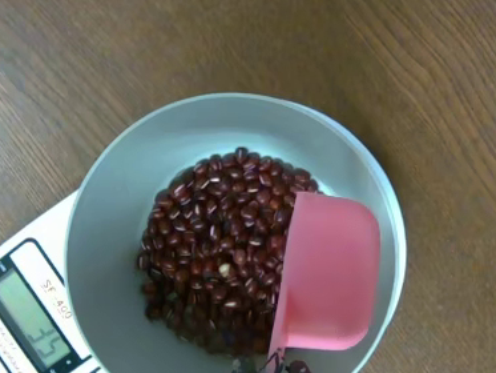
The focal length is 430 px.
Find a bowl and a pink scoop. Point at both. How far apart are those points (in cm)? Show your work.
Bowl: at (104, 244), depth ≈ 16.9 cm
Pink scoop: at (326, 280), depth ≈ 11.3 cm
Offset across the image ≈ 8.1 cm
Depth offset = 16.9 − 11.3 = 5.6 cm
Straight-line distance = √(offset across the image² + depth offset²) = √(8.1² + 5.6²) = 9.8 cm
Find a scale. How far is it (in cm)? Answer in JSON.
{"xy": [25, 351], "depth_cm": 22.2}
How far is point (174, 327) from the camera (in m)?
0.190
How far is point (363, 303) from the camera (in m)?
0.114
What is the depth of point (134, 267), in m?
0.184
